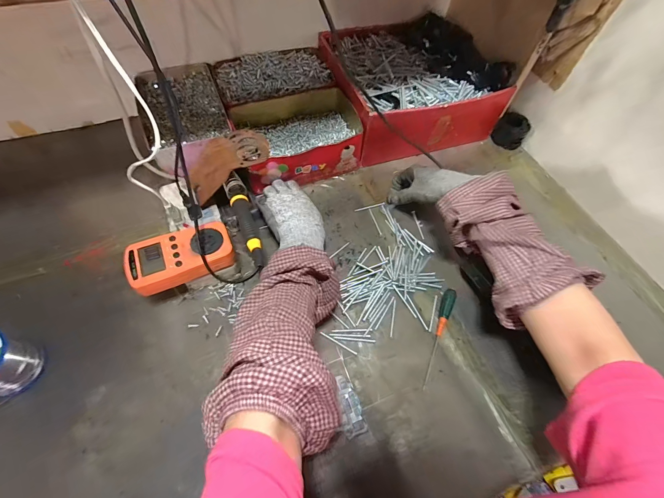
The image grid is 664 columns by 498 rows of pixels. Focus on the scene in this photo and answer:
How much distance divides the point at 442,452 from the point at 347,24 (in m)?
0.745

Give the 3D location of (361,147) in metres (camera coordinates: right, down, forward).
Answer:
(0.051, -0.180, 0.531)

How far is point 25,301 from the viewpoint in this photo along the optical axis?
41.3cm

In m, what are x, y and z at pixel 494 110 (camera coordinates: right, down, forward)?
(0.321, -0.273, 0.593)

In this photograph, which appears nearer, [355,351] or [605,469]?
[605,469]

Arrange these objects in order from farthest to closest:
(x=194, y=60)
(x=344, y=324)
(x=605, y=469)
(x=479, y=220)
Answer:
(x=194, y=60), (x=344, y=324), (x=479, y=220), (x=605, y=469)

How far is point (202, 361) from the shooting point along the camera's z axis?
393 millimetres

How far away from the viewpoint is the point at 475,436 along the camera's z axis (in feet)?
1.185

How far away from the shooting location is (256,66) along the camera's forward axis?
1.916 feet

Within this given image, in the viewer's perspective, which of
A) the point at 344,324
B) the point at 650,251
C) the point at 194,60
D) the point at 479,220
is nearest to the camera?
the point at 479,220

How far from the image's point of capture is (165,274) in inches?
14.91

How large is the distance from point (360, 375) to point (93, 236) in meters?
0.467

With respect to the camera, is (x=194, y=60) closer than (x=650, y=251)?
No

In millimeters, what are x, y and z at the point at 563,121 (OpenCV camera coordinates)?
(420, -231, 546)

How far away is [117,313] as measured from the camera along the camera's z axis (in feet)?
1.367

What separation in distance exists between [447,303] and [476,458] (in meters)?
0.186

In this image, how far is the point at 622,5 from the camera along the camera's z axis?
423 millimetres

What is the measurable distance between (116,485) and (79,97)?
0.631 meters

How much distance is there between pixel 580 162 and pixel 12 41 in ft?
3.201

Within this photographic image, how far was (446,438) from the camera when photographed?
0.361 meters

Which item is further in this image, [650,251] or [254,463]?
[650,251]

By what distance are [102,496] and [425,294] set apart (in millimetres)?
451

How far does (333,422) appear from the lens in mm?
267
